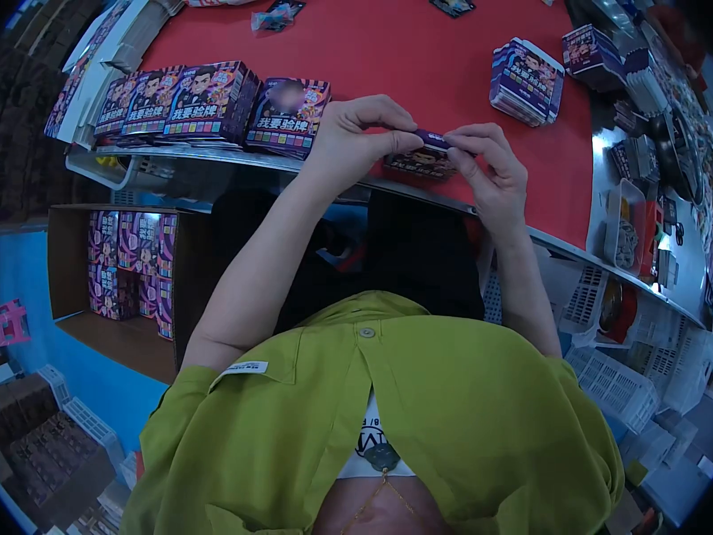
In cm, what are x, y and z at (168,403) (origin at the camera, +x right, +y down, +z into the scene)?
(-17.1, 12.5, 18.4)

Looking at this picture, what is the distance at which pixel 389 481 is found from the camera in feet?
0.443

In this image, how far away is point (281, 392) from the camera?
0.582ft

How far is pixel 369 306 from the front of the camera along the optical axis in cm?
31.8

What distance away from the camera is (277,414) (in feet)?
0.544

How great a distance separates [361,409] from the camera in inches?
7.05

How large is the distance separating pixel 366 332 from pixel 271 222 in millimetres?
134

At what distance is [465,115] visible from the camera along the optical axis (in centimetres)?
32.5

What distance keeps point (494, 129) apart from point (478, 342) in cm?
19.7

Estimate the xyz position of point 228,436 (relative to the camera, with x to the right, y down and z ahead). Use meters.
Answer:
(-0.089, 0.119, 0.150)

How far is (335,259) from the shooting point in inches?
34.92

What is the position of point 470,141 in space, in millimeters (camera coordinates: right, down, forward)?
(105, -115, 217)

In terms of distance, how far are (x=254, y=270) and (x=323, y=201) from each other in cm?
9.4

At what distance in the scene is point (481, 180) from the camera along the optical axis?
0.750ft

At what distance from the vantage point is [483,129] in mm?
219
